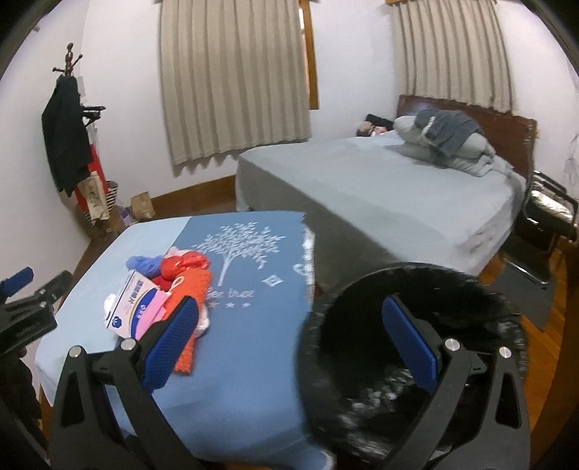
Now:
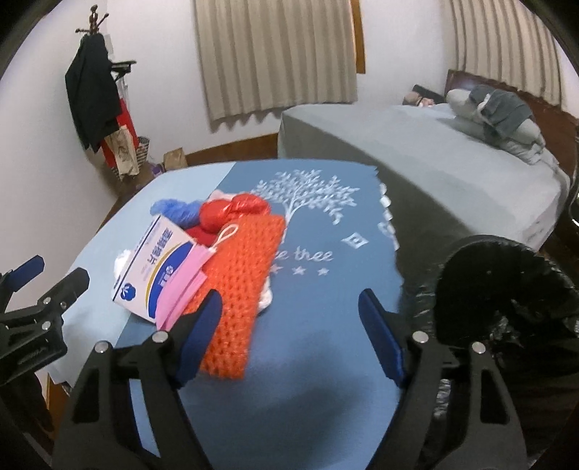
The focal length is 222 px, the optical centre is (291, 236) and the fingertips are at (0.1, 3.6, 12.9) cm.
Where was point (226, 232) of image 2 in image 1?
[176, 281]
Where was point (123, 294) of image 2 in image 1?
[113, 324]
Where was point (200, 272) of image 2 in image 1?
[162, 308]
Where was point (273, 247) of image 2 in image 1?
[203, 291]
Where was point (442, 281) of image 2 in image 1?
[334, 307]
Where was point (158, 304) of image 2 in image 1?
[136, 330]
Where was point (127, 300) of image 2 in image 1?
[116, 327]
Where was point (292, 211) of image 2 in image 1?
[230, 260]
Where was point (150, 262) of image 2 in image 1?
[130, 302]
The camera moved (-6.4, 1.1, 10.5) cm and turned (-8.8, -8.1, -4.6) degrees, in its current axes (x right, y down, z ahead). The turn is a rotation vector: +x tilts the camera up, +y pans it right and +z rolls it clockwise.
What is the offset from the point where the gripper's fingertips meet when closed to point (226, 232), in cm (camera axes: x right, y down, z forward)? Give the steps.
In image 1: (176, 281)
Lens distortion: too large to triangulate
Depth ≈ 19.7 cm
Right of the camera = (x − centre x) × depth / focal length = (226 − 291) × 19.7 / 222 = -5.8 cm
Down from the camera = (y − centre y) × depth / focal length = (232 − 236) × 19.7 / 222 = -0.4 cm
From the fingertips = (right, down, depth) − fingertips = (-5.8, -0.4, 19.7) − (0.1, 3.6, 12.9) = (-5.9, -4.0, 6.8) cm
If I closed now, would that point be between the fingertips? no
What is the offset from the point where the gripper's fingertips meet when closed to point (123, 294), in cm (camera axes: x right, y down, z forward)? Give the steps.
In image 1: (113, 324)
Lens distortion: too large to triangulate
Depth ≈ 16.2 cm
Right of the camera ≈ -16.1 cm
Down from the camera ≈ 5.6 cm
From the fingertips = (right, down, depth) − fingertips = (-16.1, 5.6, 16.2) − (0.1, 3.6, 12.9) = (-16.2, 2.0, 3.3) cm
If I closed now, would that point be between the fingertips? no
